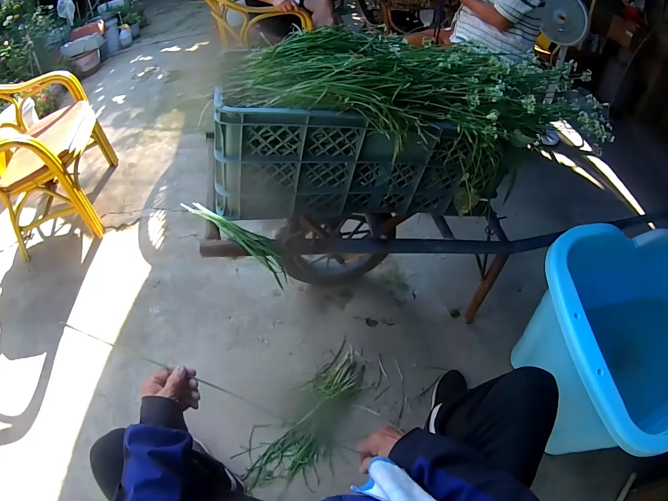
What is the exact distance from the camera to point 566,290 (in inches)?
24.23

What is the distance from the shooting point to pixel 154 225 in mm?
1414

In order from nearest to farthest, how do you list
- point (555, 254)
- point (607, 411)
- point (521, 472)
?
1. point (521, 472)
2. point (607, 411)
3. point (555, 254)

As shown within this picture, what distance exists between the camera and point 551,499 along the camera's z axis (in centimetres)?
69.6

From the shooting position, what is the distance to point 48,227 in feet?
4.57

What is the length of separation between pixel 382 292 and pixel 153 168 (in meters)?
1.29

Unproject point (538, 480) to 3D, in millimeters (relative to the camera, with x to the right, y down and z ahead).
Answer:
(583, 630, 751)

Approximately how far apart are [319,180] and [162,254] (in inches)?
35.53

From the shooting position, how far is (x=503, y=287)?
1173 millimetres

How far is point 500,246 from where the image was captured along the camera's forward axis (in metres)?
0.83

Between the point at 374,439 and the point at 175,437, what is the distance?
0.31 meters

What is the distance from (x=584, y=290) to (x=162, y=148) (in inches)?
104.71

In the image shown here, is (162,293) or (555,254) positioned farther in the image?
(162,293)

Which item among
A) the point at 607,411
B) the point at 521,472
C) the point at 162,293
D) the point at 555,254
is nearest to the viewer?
the point at 521,472

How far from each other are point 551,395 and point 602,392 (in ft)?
0.40

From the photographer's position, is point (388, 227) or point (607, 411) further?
point (388, 227)

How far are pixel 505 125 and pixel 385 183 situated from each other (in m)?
0.29

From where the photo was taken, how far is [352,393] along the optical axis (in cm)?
98.0

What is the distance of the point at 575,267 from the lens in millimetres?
1844

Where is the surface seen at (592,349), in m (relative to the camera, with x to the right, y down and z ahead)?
(0.485, 0.173, 0.535)

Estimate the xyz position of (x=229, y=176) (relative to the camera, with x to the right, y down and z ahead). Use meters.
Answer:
(-0.196, -0.142, 0.662)

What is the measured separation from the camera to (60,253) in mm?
1287
